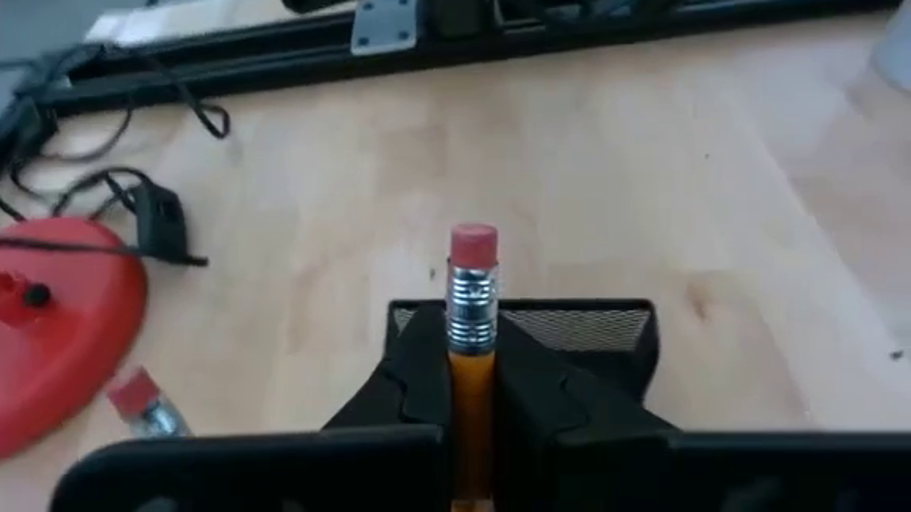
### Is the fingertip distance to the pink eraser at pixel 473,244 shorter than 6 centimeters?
yes

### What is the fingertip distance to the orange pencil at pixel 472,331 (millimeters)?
The straight-line distance between the gripper tips and the orange pencil at pixel 472,331 is 30 millimeters.

